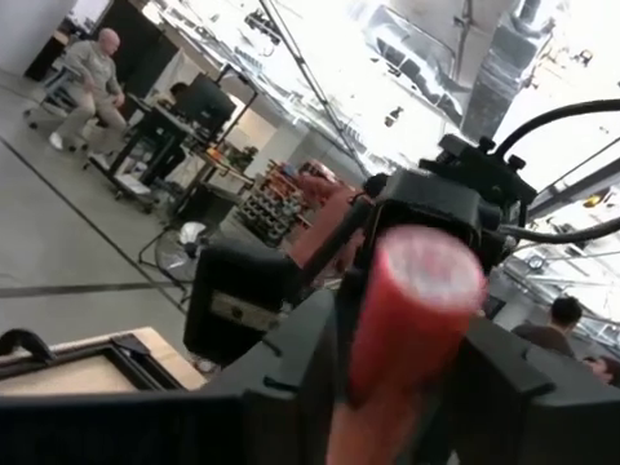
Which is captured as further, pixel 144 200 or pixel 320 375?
pixel 144 200

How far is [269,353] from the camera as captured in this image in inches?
2.82

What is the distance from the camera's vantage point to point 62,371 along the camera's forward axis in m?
0.70

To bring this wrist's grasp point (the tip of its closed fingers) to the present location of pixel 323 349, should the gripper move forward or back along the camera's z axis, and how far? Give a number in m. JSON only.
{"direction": "back", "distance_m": 0.028}

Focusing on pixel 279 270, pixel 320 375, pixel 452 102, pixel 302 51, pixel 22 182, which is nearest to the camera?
pixel 320 375

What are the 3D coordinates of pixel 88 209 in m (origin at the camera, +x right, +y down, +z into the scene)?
(-1.775, -0.181, 3.534)

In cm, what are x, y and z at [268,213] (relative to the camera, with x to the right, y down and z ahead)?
(-51.0, -23.2, 530.6)

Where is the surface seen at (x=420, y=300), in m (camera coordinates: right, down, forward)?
(0.018, 0.011, 0.068)

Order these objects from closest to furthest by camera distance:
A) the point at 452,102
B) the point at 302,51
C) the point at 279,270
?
the point at 279,270 < the point at 452,102 < the point at 302,51

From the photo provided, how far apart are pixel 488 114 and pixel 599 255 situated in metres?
2.04

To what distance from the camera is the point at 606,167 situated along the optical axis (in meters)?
2.07

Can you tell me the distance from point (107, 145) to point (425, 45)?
323.3cm

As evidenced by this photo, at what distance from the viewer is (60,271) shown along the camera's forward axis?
2.59m

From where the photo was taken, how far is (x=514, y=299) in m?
4.37

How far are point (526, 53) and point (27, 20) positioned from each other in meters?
5.01

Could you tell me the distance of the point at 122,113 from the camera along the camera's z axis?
14.151 ft

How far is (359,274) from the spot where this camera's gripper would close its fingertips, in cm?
8.9

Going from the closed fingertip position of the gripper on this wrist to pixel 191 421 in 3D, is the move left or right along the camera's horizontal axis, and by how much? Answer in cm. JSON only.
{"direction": "left", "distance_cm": 3.0}

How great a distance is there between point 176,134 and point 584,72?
353.1 centimetres

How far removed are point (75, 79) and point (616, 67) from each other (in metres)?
4.48

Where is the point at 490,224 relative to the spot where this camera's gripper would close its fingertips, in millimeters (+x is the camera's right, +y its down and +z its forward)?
(60, -24, 71)

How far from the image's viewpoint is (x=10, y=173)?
3.26m

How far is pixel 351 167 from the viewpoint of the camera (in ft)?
16.34

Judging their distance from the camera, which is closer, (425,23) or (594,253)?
(425,23)

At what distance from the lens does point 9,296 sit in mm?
2156

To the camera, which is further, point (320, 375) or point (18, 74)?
point (18, 74)

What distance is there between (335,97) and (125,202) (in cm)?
249.4
